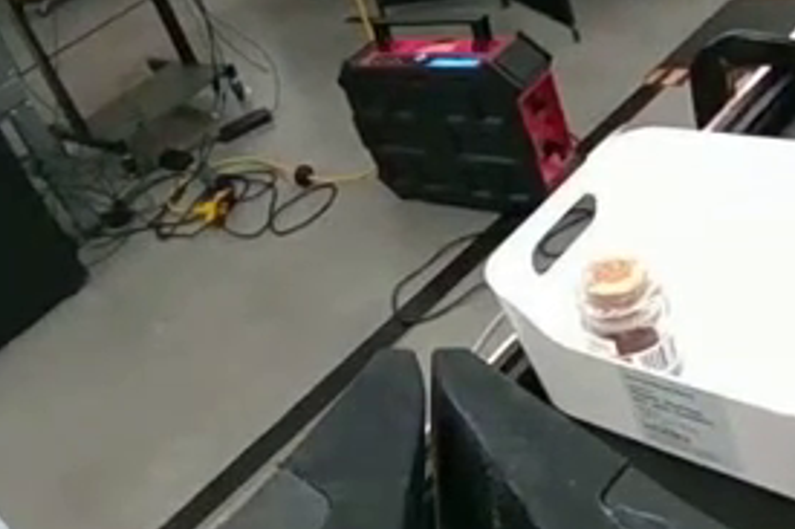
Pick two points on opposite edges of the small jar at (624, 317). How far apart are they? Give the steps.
Real size ≈ 3.9 cm
Edges: (584, 325), (667, 309)
Size in the image = sqrt((667 - 584)^2 + (325 - 309)^2) = 85 px
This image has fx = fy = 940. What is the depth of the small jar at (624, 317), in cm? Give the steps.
Depth = focal length * real size / size in the image = 940 * 3.9 / 85 = 43.1 cm
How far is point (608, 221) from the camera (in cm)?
48.1
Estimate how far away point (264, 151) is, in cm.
299.4
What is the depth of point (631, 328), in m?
0.421
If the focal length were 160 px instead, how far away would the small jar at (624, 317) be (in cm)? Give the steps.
Depth = focal length * real size / size in the image = 160 * 3.9 / 85 = 7.3 cm
